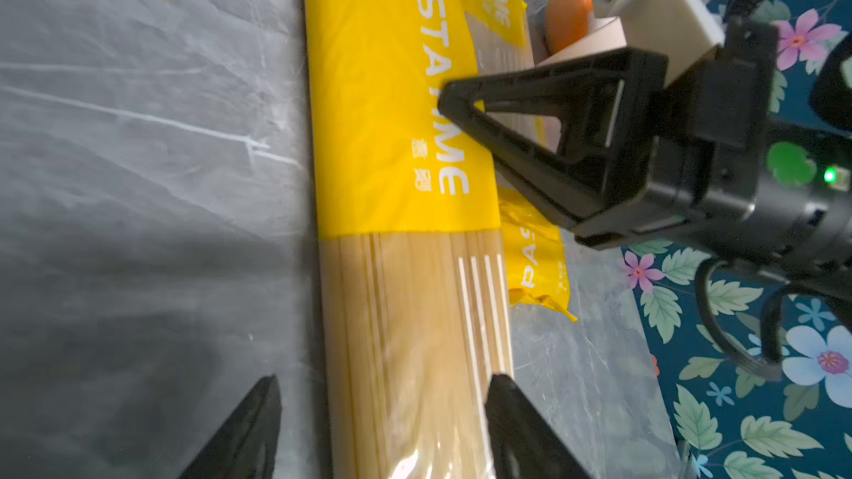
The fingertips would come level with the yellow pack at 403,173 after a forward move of 7.3cm.
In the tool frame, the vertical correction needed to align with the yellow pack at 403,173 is 2.7cm up.
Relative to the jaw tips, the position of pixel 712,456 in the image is lower.
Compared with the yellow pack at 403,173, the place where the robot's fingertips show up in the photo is lower.
